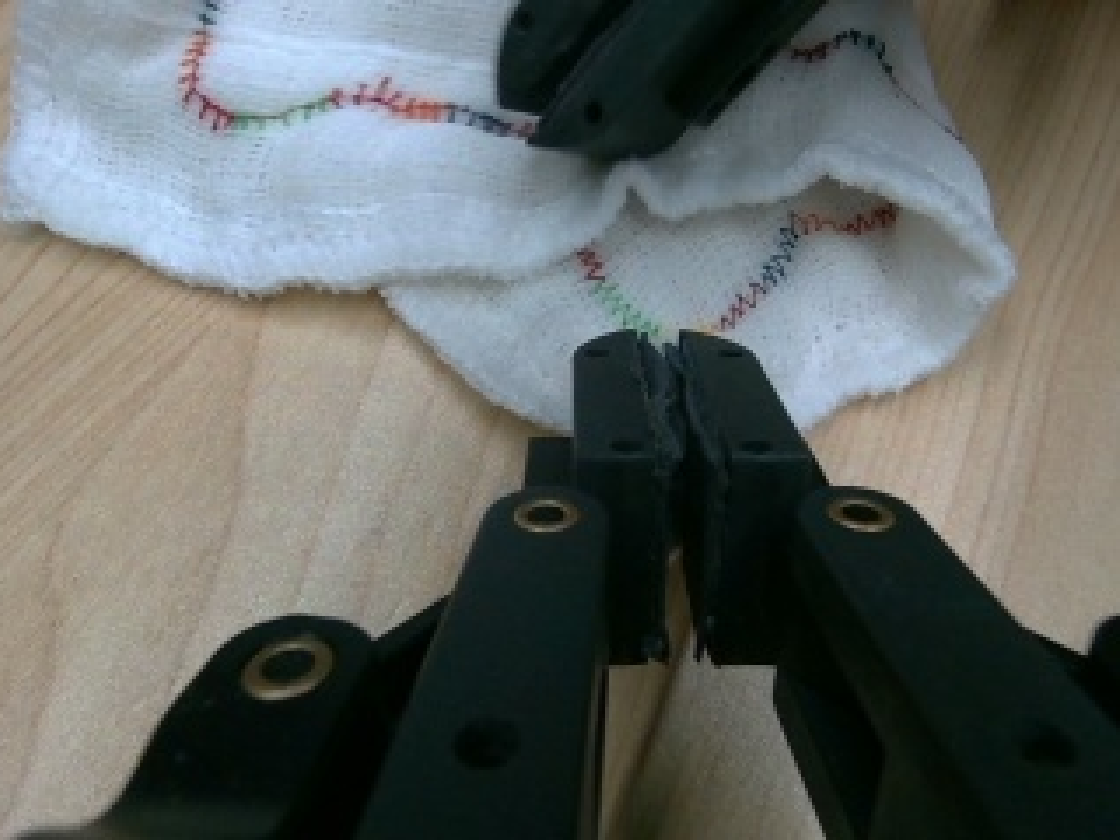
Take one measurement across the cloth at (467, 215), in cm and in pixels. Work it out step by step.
Actual size ~ 15.4 cm
Edge pixels: (5, 215), (992, 215)
Apparent size = 992 - 5 = 987 px
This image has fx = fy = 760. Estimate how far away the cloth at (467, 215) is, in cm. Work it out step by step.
Distance from the camera = focal length * actual size / apparent size = 760 * 15.4 / 987 = 11.9 cm
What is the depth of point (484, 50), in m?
0.124
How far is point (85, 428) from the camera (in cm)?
11.2
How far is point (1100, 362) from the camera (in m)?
0.123
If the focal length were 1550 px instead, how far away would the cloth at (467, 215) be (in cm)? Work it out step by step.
Distance from the camera = focal length * actual size / apparent size = 1550 * 15.4 / 987 = 24.2 cm
